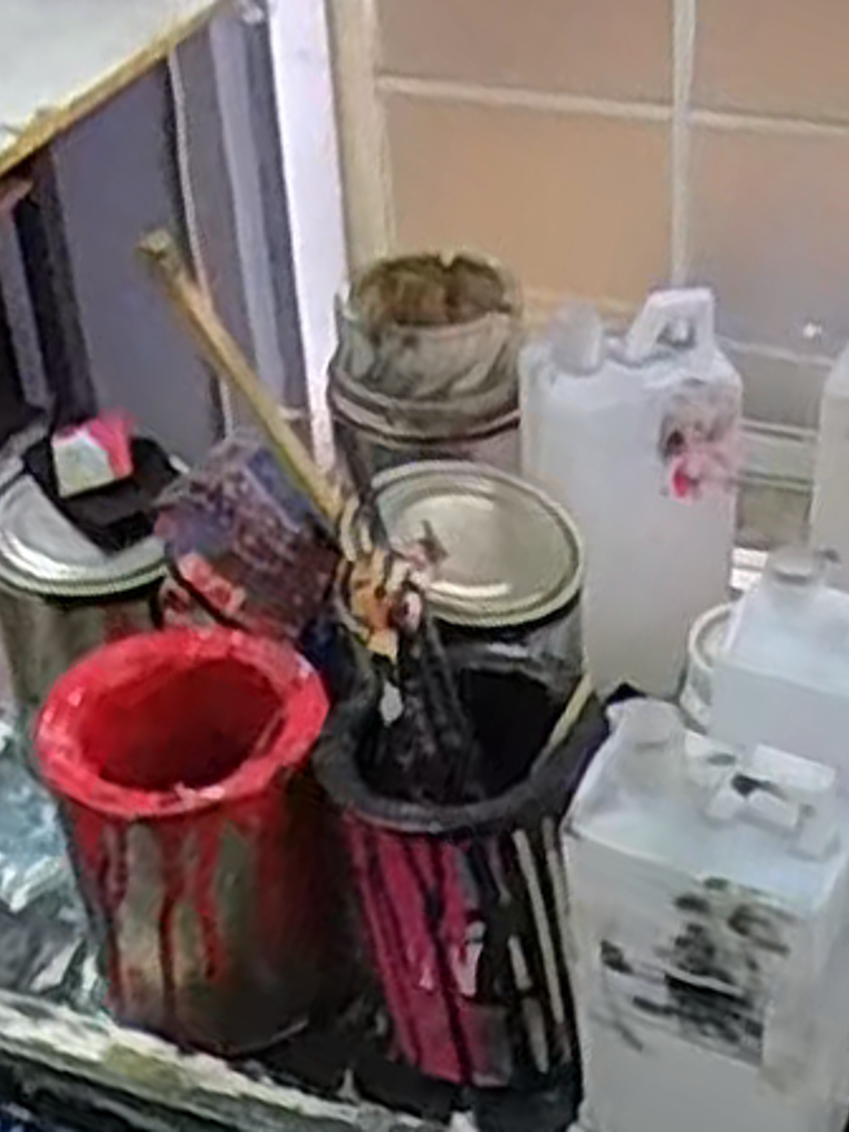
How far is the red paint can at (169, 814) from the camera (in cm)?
73.9
